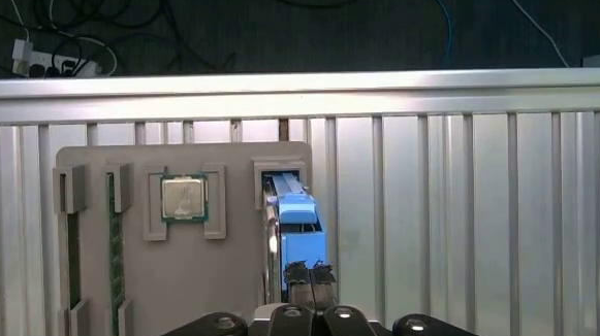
Could you tell me whether the processor chip located at column 183, row 198 would fit into a gap 1.7 cm wide?
Answer:
No
What is the Euclidean distance between the disk located at column 295, row 219 and the grey fixture tray located at column 234, row 296? Tell me briefly.
Answer:
Somewhere around 18.6 cm.
Which lies at the greater depth: the grey fixture tray located at column 234, row 296 or the disk located at column 295, row 219? Tell me briefly.
Answer:
Looks like the grey fixture tray.
Report the depth value at the processor chip located at column 183, row 198. Answer in a sentence.
Answer:
I'd estimate 32.0 cm.
